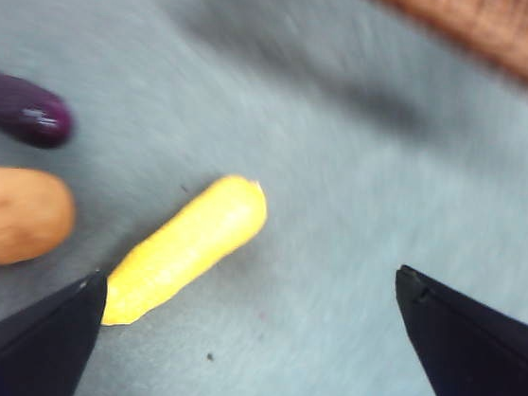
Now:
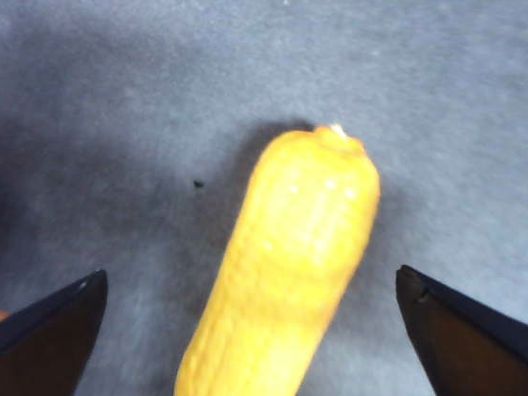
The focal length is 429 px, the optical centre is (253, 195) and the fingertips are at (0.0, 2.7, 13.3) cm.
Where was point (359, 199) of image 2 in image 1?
[259, 206]
